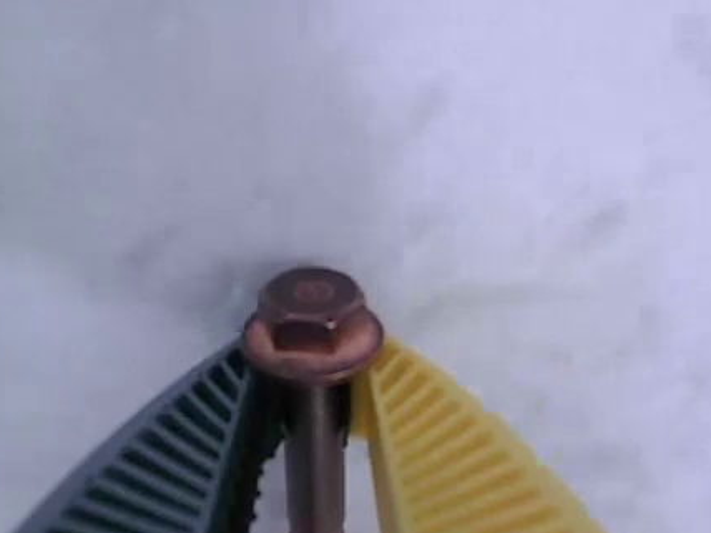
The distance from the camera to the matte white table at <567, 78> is 0.112 m.
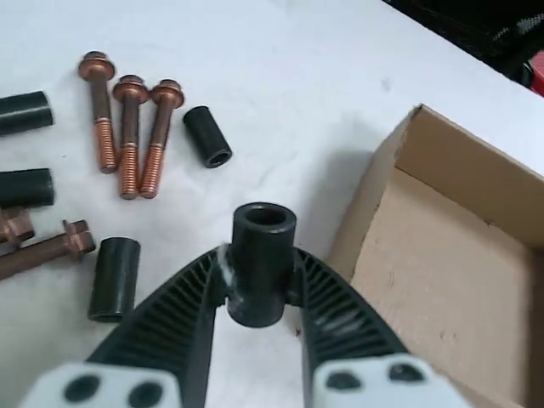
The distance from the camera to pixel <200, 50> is 0.285 m.
